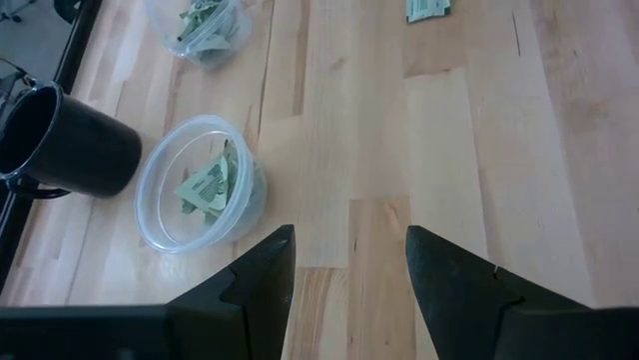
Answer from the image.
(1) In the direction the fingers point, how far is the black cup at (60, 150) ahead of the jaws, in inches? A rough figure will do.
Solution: 7 in.
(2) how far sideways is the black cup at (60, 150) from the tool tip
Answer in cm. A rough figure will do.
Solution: Left 25 cm.
